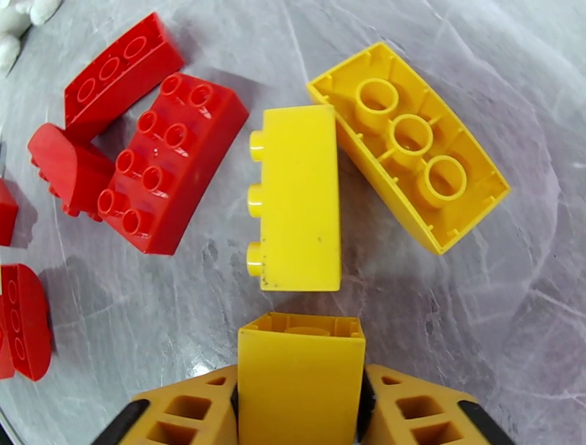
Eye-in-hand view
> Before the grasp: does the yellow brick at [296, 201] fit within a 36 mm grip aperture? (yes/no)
Yes.
